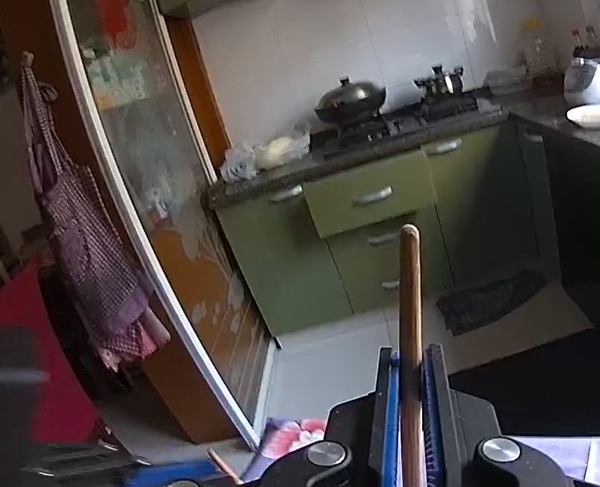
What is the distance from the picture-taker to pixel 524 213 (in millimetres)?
1781

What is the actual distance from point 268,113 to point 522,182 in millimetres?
1269

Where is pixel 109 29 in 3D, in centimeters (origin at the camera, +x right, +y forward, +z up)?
(-71.1, 141.1, 73.8)

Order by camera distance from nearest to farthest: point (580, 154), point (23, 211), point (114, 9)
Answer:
point (580, 154)
point (114, 9)
point (23, 211)

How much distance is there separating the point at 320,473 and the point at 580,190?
55.20 inches

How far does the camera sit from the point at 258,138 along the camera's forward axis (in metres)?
2.313

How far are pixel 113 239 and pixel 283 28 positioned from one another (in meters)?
1.363

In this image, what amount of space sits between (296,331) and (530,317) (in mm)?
1053

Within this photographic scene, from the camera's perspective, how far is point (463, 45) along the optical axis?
2.046 m

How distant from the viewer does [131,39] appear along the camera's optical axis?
156.3 centimetres

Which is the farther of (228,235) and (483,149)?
(228,235)

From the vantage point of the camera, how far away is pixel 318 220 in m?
1.755

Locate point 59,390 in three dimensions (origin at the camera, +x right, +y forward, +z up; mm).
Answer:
(-788, 1270, -444)

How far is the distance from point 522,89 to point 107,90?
5.908 ft

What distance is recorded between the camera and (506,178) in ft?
5.648

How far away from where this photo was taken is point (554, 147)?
1.302m

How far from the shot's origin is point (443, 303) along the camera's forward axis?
197.9 cm

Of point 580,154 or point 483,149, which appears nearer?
point 580,154

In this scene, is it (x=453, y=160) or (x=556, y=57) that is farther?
(x=556, y=57)

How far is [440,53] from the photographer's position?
207.3 cm

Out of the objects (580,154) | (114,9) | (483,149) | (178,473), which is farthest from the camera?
(483,149)

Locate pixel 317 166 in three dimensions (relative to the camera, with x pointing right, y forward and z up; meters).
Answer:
(0.065, 1.785, 0.300)

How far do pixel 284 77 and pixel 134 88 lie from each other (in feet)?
2.874
